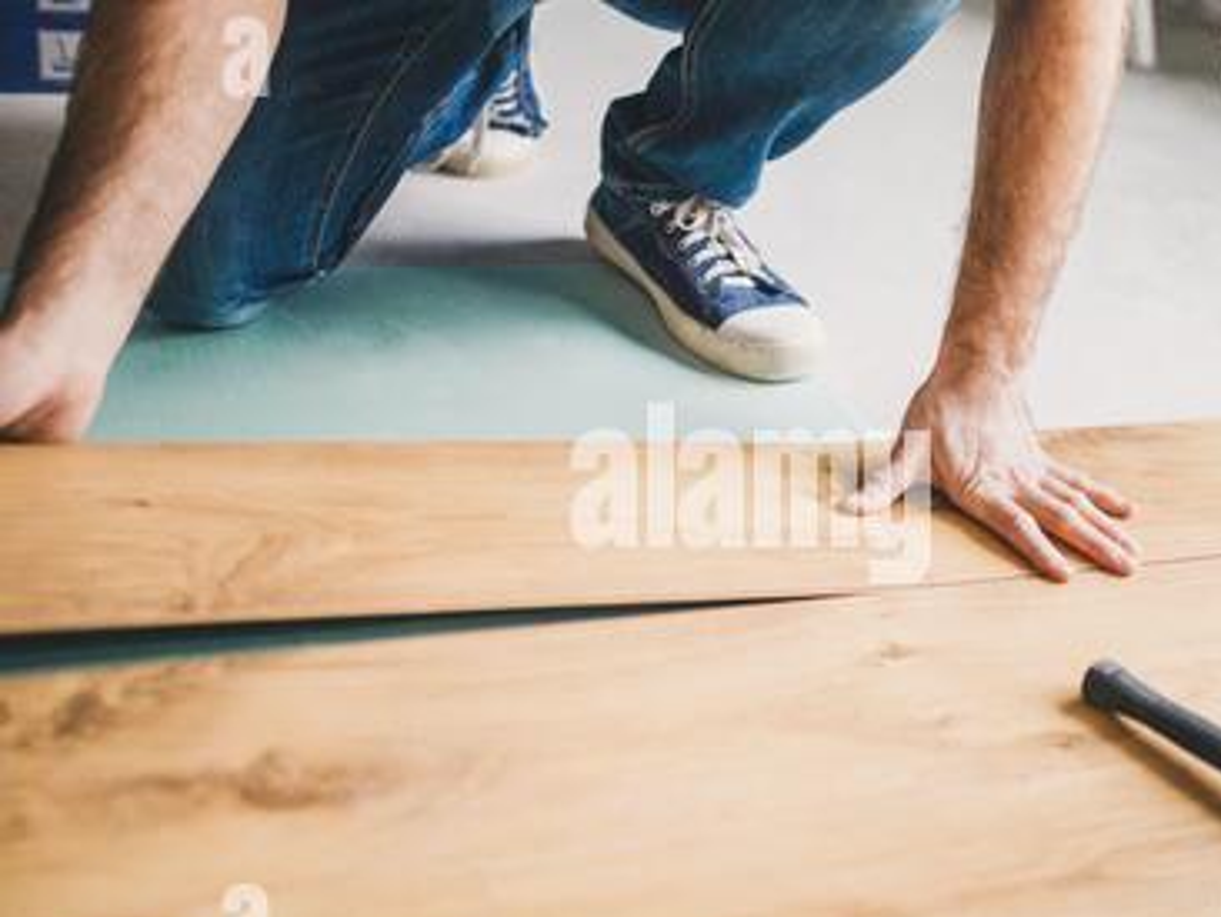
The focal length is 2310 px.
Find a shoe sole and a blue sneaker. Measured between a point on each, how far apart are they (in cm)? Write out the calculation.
Shoe sole: at (702, 335), depth ≈ 184.8 cm
Blue sneaker: at (708, 285), depth ≈ 184.8 cm
Offset in the image plane ≈ 4.0 cm
Depth offset = 184.8 - 184.8 = 0.0 cm
Straight-line distance = sqrt(offset in the image plane^2 + depth offset^2) = sqrt(4.0^2 + 0.0^2) = 4.0 cm
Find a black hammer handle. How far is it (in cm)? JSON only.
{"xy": [1182, 728], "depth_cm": 132.0}
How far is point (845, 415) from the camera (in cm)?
181.8
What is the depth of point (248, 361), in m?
1.74
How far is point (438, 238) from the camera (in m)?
1.98
